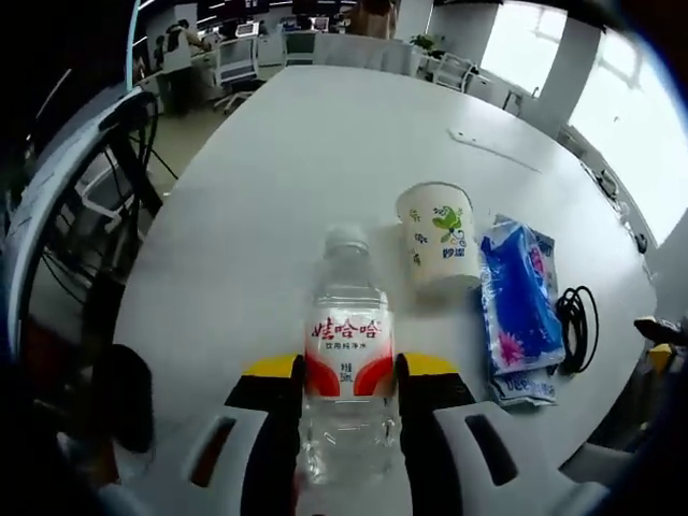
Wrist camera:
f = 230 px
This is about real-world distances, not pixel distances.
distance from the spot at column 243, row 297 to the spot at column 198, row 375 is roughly 8cm
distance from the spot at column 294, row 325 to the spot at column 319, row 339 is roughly 7cm
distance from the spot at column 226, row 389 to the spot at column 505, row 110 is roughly 364cm
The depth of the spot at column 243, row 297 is 17cm.
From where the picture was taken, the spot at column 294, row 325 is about 16cm away.
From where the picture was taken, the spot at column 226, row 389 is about 13cm away.
